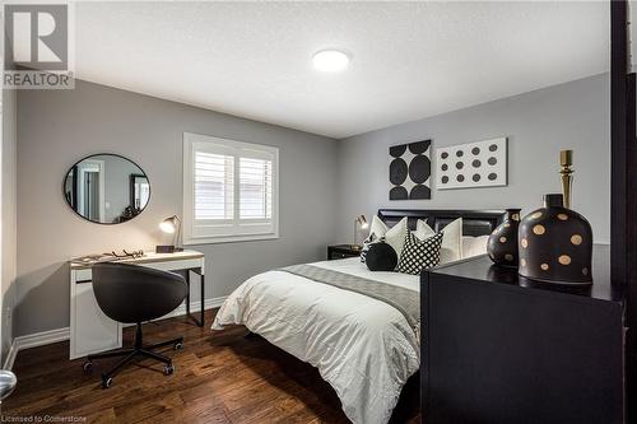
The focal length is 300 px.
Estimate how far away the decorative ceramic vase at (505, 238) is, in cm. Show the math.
Endpoints: (505, 209), (502, 266)
Actual size ≈ 19.0 cm
Apparent size = sqrt((505 - 502)^2 + (266 - 209)^2) = 57 px
Depth = focal length * actual size / apparent size = 300 * 19.0 / 57 = 100.0 cm
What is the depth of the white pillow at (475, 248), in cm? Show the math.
Endpoints: (462, 246), (487, 246)
Actual size ≈ 24.3 cm
Apparent size = 487 - 462 = 25 px
Depth = focal length * actual size / apparent size = 300 * 24.3 / 25 = 291.6 cm
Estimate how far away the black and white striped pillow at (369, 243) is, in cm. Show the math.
Endpoints: (384, 235), (360, 262)
Actual size ≈ 40.3 cm
Apparent size = sqrt((384 - 360)^2 + (262 - 235)^2) = 36 px
Depth = focal length * actual size / apparent size = 300 * 40.3 / 36 = 335.8 cm
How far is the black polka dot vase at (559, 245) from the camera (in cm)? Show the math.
Endpoints: (556, 193), (556, 284)
Actual size ≈ 22.1 cm
Apparent size = 284 - 193 = 91 px
Depth = focal length * actual size / apparent size = 300 * 22.1 / 91 = 72.9 cm
